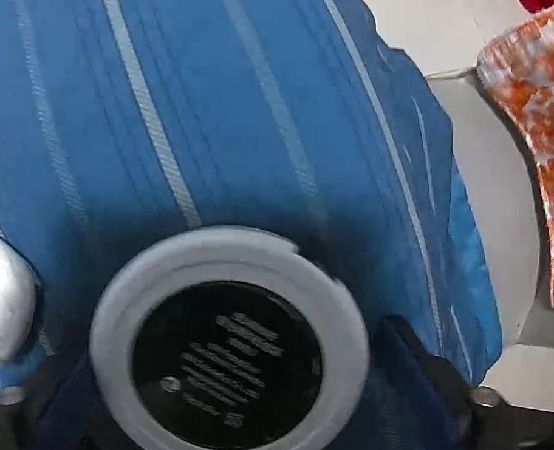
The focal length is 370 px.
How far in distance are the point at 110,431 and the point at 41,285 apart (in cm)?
5.8

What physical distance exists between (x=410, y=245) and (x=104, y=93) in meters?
0.112

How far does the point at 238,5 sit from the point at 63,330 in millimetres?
125

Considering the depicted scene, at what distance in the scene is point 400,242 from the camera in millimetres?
120

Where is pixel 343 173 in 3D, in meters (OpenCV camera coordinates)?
(0.021, -0.016, 0.116)

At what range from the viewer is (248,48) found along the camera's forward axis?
111 millimetres

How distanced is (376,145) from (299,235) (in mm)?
39

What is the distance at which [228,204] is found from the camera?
0.112 metres

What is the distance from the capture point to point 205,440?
8.8cm

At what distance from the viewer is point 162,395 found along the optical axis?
0.285ft

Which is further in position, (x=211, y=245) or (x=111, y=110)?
(x=111, y=110)

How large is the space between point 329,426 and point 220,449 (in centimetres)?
3.0

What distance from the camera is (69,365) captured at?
0.080 meters

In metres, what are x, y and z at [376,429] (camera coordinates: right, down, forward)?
(0.039, 0.077, 0.122)

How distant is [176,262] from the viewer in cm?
8.4

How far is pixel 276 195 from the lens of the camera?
0.374ft

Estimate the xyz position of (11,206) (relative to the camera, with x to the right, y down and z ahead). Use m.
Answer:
(-0.090, -0.006, 0.103)

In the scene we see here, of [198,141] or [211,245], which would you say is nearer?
[211,245]

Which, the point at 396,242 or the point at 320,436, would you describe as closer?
the point at 320,436

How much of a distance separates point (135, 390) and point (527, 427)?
9.7cm

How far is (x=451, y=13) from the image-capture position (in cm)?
35.9
